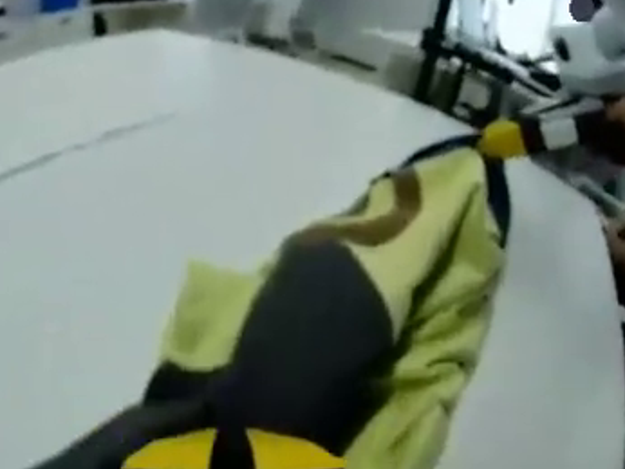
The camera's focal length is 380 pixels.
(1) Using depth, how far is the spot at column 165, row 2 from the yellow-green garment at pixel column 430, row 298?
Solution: Approx. 278.3cm
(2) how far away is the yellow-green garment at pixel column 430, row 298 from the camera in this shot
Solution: Approx. 20.3cm
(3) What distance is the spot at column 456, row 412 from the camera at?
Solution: Approx. 19.0cm
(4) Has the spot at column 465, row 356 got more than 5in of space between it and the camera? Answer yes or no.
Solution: Yes
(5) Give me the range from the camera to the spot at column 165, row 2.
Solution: Approx. 218.6cm
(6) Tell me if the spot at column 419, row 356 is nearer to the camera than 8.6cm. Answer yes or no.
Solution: No
